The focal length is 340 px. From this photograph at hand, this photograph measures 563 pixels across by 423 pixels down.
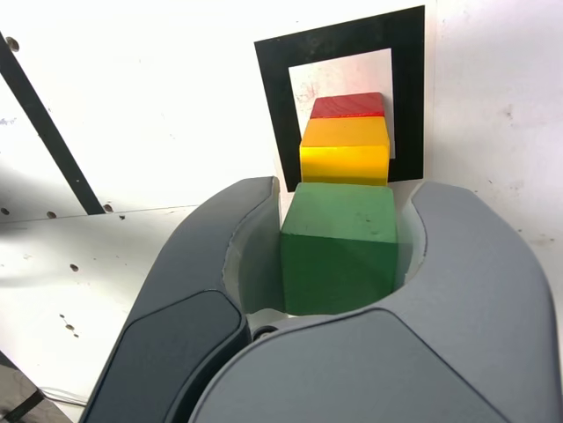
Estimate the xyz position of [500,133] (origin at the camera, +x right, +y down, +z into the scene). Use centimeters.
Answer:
(13.9, -4.9, 21.3)

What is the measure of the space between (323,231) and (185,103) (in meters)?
0.168

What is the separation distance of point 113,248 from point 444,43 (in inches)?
12.54

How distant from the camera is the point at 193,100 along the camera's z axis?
0.771 ft

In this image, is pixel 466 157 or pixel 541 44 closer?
pixel 541 44

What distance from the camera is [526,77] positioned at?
0.194 metres

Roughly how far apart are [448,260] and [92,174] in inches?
11.39

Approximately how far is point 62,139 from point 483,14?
11.79 inches

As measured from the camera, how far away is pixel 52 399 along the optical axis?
54.9cm

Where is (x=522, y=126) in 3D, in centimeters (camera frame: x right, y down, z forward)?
(15.0, -5.3, 20.9)

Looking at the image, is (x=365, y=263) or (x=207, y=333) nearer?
(x=207, y=333)

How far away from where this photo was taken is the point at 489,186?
234mm

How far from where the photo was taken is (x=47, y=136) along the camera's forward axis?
0.272 m

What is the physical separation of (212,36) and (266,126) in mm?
65

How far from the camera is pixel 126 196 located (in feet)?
0.960

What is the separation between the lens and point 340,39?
20.0cm

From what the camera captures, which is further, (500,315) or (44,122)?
(44,122)

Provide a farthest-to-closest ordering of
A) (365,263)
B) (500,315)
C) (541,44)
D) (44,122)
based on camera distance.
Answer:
(44,122), (541,44), (365,263), (500,315)

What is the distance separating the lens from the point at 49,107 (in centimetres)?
25.7

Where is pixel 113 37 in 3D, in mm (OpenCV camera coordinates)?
(-108, -113, 221)

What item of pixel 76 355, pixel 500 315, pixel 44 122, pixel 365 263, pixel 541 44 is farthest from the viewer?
pixel 76 355

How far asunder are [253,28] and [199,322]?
0.188 metres

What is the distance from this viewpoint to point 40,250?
13.86 inches
